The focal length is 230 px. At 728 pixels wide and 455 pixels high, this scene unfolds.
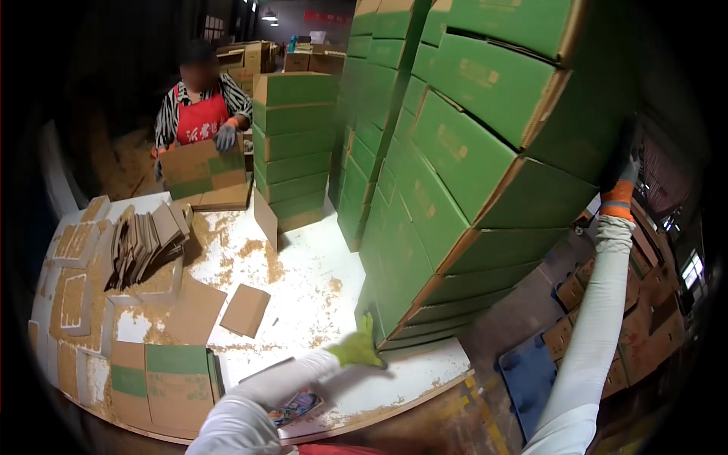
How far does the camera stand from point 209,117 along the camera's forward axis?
0.922 m

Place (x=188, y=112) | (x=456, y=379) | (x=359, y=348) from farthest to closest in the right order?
(x=188, y=112), (x=456, y=379), (x=359, y=348)

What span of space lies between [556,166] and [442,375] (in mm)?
754

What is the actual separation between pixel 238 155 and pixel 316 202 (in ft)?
1.542

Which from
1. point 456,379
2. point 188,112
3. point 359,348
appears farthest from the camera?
point 188,112

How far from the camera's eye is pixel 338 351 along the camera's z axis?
41.9 cm

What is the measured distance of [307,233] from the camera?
0.999 meters

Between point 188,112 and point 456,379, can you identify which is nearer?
point 456,379

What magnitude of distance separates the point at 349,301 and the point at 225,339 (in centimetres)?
46.1

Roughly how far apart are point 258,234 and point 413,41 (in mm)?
910

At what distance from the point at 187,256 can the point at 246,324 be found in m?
0.418

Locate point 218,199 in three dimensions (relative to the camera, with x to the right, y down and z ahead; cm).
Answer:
(-71.0, -10.3, 96.6)

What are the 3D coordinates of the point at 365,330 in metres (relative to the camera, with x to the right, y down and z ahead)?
(0.001, 0.253, 0.496)

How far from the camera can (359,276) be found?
892 millimetres

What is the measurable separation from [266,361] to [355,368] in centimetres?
27.5

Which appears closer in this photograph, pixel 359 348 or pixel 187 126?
pixel 359 348

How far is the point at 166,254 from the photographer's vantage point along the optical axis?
60.0 centimetres

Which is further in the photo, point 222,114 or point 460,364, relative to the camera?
point 222,114

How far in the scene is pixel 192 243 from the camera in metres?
0.785

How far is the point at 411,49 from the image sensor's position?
0.445m

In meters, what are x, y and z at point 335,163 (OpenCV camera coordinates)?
(-0.133, -0.253, 1.008)

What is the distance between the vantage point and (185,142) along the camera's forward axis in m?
0.879

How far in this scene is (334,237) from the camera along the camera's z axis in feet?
3.358
